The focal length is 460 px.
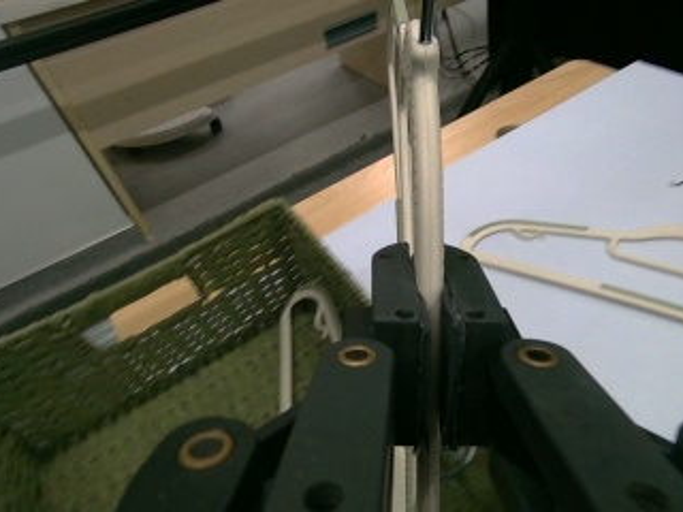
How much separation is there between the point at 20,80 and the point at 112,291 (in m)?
1.106

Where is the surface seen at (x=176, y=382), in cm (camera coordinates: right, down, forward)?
(-14.1, 10.9, 40.6)

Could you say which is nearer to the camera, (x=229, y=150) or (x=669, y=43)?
(x=669, y=43)

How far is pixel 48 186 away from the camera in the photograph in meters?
1.312

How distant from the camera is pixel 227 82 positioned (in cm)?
145.5

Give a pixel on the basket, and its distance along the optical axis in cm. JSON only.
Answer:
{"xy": [48, 374], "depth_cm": 34.5}

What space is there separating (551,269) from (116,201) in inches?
53.20

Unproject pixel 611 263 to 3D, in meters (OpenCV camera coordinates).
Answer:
(0.257, 0.007, 0.423)

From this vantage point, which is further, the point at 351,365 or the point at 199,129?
the point at 199,129

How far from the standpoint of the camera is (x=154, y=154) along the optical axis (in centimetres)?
192.0

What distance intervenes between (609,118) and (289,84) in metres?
1.823

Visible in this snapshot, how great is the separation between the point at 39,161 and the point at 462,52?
1.664 m

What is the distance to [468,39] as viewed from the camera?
2.075m

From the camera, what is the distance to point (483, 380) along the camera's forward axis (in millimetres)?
77

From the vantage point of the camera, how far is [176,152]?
191.5cm

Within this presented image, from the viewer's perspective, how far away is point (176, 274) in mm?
355

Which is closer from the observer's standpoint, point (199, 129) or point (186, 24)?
point (186, 24)

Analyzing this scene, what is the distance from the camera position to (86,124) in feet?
4.329

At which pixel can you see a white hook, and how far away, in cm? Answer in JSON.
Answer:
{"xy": [287, 353], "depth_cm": 40.6}
